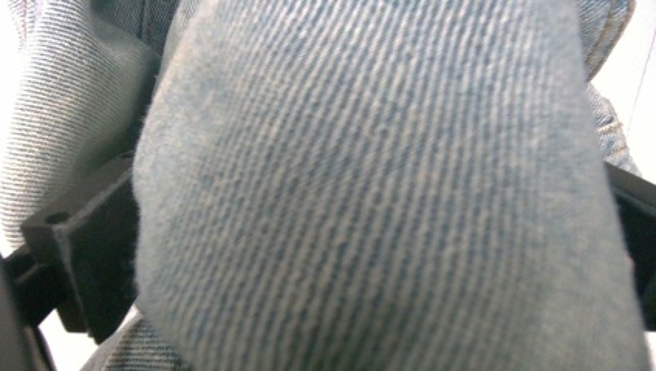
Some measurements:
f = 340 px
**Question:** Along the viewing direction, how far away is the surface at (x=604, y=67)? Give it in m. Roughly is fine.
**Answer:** 0.18 metres

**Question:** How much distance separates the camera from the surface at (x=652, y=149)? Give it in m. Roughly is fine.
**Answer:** 0.17 metres

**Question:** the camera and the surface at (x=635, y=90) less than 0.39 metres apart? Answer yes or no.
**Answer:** Yes

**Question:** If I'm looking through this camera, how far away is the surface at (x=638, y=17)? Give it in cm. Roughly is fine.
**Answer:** 20 centimetres

